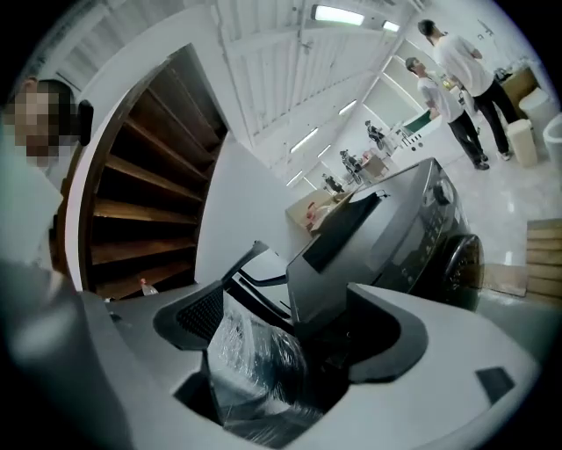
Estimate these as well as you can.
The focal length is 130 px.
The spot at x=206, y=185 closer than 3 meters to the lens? Yes.
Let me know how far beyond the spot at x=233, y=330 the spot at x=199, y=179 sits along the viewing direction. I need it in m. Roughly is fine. 1.0 meters.
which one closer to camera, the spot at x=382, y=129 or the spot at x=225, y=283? The spot at x=225, y=283.
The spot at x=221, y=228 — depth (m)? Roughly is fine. 1.5 meters.
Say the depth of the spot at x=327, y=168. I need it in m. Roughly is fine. 6.4 meters.
